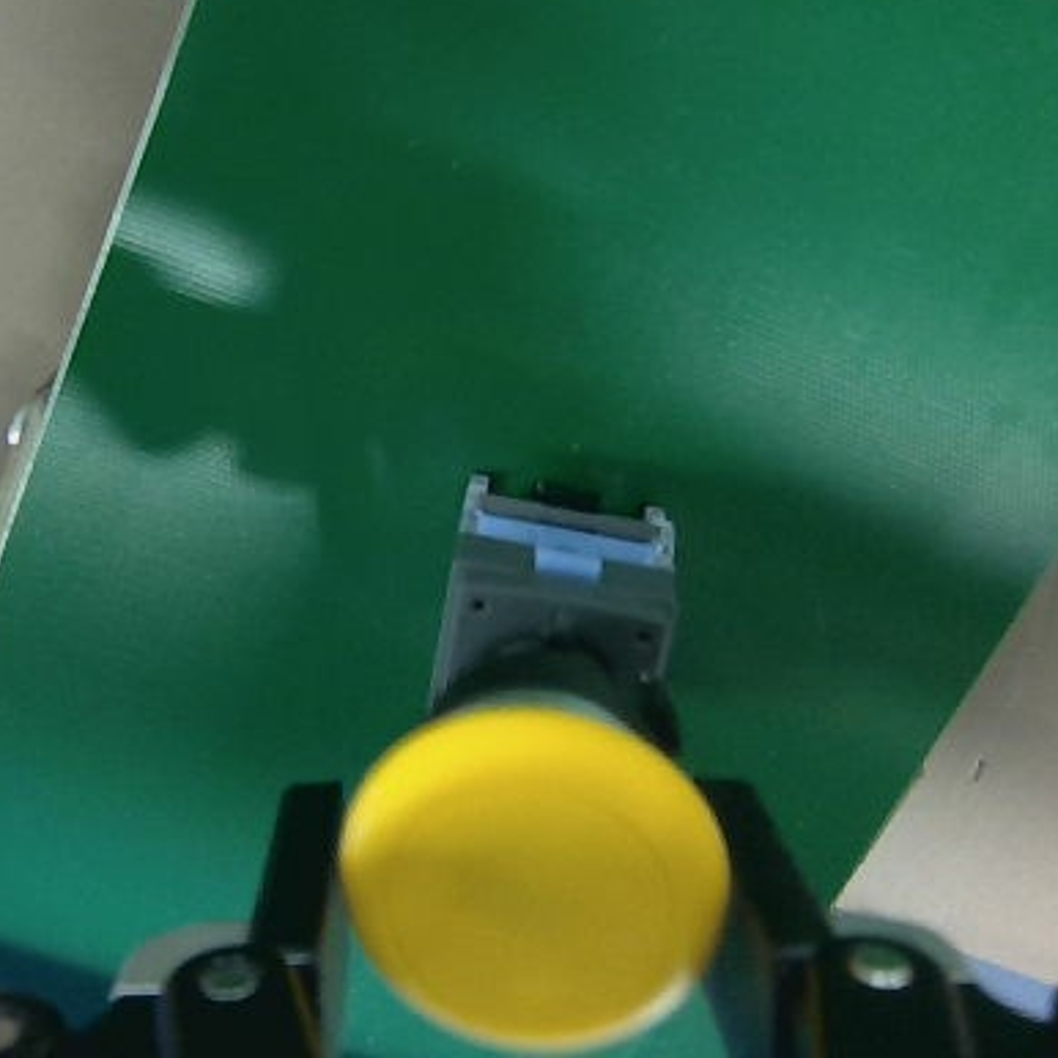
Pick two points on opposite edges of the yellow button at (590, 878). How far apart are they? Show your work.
Real size ≈ 4.0 cm
Endpoints: (343, 878), (727, 878)
Apparent size = 727 − 343 = 384 px
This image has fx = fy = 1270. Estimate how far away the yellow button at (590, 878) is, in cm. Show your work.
Distance = focal length × real size / apparent size = 1270 × 4.0 / 384 = 13.2 cm
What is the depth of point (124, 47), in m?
0.24
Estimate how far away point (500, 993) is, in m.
0.14
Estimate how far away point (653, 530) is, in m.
0.19
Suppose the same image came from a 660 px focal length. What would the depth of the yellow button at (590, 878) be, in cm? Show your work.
Distance = focal length × real size / apparent size = 660 × 4.0 / 384 = 6.9 cm
